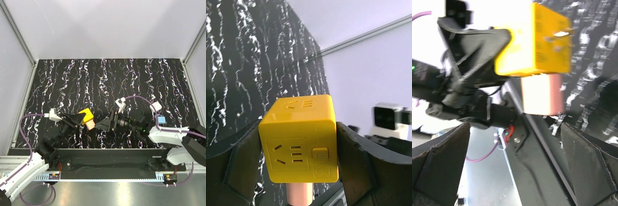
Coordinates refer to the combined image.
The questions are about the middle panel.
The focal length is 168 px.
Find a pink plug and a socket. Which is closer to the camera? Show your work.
Pink plug: at (300, 194), depth ≈ 15.6 cm
Socket: at (300, 137), depth ≈ 12.1 cm
Depths: 12.1 < 15.6
Closer: socket
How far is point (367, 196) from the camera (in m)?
0.080
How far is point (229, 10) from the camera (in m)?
0.328
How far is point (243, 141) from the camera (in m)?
0.094
